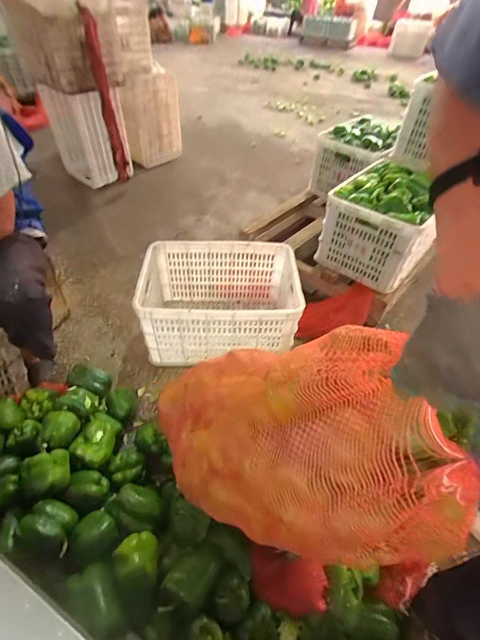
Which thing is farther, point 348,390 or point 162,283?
point 162,283

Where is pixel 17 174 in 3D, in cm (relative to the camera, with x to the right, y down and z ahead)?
(-58.4, -38.2, 85.8)

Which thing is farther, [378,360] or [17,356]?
[17,356]

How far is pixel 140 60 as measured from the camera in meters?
2.226

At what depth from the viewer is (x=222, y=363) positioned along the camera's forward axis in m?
0.807

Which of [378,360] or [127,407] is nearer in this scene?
[378,360]

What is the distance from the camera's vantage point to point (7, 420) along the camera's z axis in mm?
891

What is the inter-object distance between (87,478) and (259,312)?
1.983 ft

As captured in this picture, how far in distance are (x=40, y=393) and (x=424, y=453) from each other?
0.948 meters

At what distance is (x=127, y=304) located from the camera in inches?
53.93

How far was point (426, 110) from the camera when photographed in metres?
1.308

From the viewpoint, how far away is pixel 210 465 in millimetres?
557

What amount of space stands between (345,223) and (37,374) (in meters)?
1.153

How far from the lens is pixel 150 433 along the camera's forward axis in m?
0.896

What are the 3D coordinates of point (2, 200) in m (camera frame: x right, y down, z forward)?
(-0.629, -0.316, 0.867)

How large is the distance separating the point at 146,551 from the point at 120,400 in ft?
1.381

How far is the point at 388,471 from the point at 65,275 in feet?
4.755

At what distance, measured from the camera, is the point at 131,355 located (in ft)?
3.833

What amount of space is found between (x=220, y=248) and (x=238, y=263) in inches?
3.99

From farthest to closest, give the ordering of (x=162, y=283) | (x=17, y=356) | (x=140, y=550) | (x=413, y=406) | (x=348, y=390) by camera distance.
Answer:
(x=162, y=283) > (x=17, y=356) > (x=140, y=550) > (x=348, y=390) > (x=413, y=406)

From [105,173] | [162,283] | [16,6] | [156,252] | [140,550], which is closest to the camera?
[140,550]

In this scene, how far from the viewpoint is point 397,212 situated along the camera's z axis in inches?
42.40

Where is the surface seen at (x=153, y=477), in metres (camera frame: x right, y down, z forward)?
(-0.225, 0.412, 0.851)
